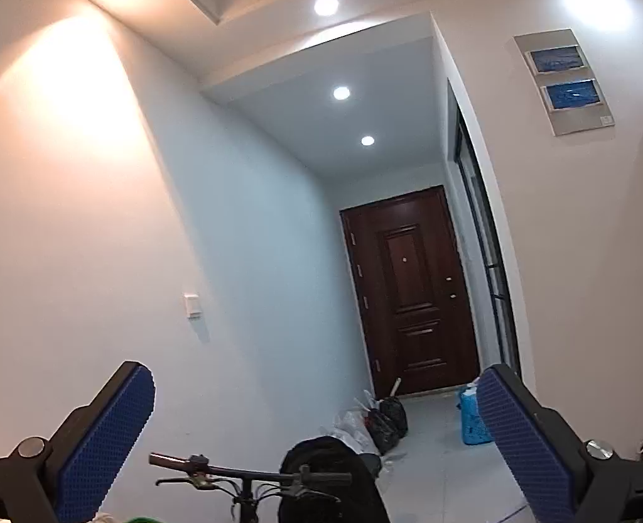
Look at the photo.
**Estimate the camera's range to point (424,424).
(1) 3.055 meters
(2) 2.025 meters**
(1) 3.055 meters

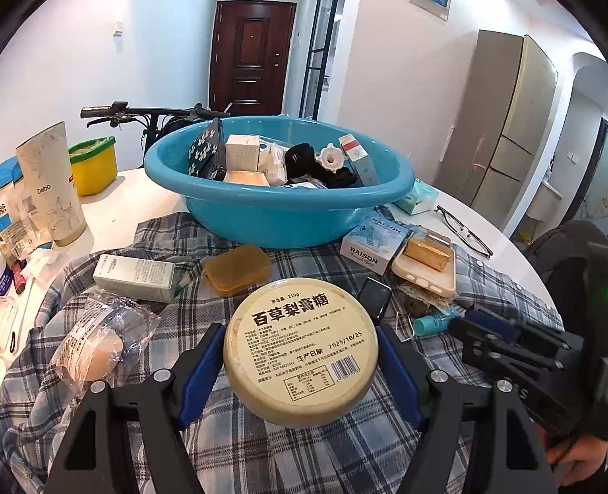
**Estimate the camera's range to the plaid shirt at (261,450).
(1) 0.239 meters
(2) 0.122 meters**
(2) 0.122 meters

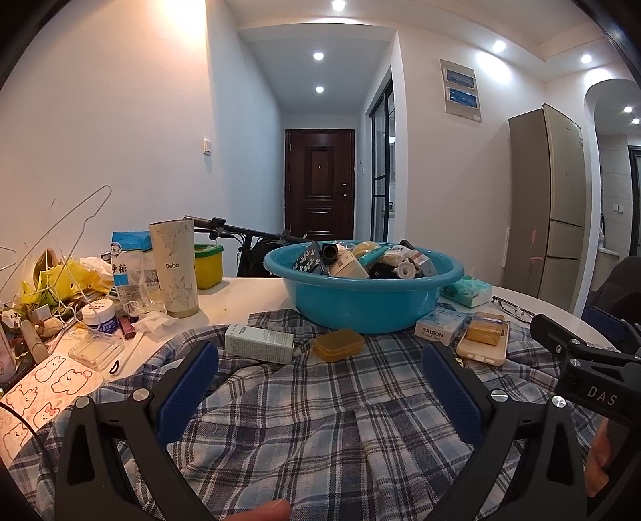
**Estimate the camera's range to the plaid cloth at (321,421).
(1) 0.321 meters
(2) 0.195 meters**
(2) 0.195 meters

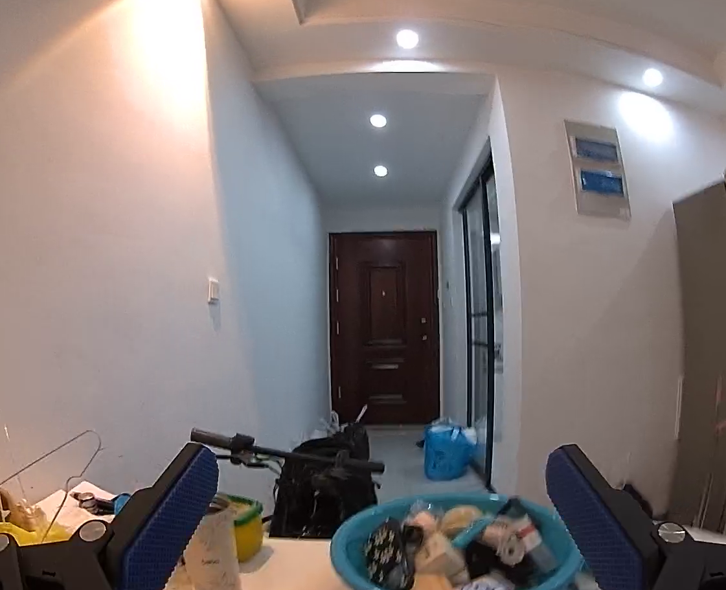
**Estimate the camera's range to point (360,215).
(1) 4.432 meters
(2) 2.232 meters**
(1) 4.432 meters

